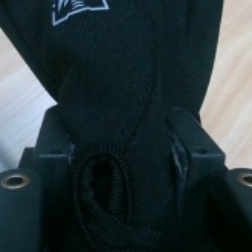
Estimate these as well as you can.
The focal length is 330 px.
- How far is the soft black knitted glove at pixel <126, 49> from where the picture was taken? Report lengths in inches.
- Around 3.9 inches.
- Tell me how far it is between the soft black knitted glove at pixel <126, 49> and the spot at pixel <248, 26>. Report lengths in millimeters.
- Best guess: 275 millimeters.
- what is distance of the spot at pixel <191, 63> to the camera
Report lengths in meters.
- Approximately 0.128 meters.
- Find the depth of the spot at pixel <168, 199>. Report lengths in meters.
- The spot at pixel <168, 199> sits about 0.088 meters away.
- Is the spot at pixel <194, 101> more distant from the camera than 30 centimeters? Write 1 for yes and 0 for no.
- 0
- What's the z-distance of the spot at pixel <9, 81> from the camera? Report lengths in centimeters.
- 26.2 centimeters, roughly.
